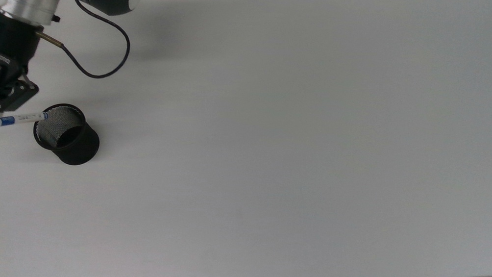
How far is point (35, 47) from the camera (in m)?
0.640
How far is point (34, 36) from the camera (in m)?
0.626
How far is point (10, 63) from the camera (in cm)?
62.4
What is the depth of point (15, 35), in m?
0.606
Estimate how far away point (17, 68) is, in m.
0.622
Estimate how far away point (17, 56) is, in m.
0.617
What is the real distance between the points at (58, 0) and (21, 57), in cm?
9.7
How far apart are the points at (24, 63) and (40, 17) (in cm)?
7.2
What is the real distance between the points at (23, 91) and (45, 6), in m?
0.124
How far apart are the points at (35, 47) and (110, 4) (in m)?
0.130
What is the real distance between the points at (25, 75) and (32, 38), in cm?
5.4
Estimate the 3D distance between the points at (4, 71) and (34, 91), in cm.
4.8
